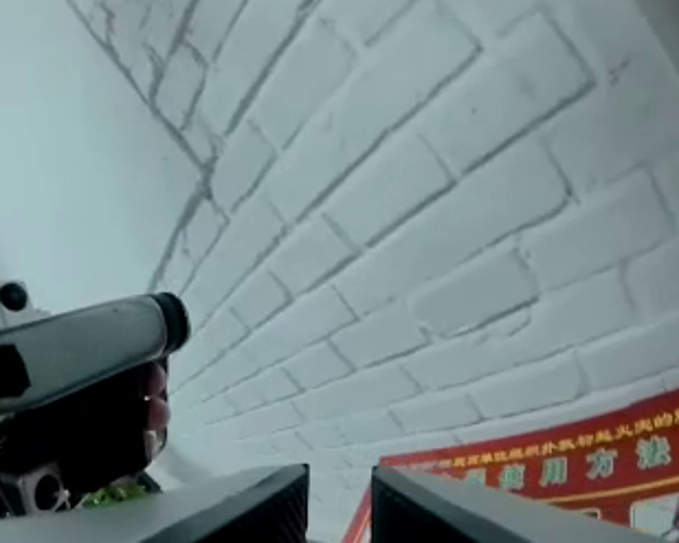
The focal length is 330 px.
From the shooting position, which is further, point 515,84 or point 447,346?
point 447,346

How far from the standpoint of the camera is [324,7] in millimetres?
244

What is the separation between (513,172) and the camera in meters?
0.235

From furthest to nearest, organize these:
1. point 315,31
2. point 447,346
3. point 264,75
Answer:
point 447,346 → point 264,75 → point 315,31

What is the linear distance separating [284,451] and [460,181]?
0.658 m

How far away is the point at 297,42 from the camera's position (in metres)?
0.269

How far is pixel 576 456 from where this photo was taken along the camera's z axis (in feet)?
0.616

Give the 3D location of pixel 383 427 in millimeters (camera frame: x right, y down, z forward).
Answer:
(65, 230, 453)

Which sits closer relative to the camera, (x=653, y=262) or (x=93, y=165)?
(x=653, y=262)

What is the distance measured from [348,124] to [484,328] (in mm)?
228

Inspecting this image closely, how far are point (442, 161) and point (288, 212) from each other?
0.171 meters

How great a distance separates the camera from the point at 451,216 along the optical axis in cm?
27.5

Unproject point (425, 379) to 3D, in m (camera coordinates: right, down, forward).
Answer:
(0.102, 0.126, 0.370)

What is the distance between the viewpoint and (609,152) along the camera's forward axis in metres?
0.192

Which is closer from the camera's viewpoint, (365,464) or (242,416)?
(365,464)

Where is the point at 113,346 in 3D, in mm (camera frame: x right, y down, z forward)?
(-83, 25, 105)

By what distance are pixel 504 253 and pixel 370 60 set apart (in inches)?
7.59

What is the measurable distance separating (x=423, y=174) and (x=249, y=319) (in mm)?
332

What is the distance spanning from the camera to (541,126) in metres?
0.210

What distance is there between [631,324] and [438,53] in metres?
0.270

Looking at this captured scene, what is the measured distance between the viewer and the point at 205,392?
71.6cm

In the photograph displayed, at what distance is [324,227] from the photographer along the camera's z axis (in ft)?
1.128

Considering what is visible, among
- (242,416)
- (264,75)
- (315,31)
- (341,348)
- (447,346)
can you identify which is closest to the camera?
(315,31)
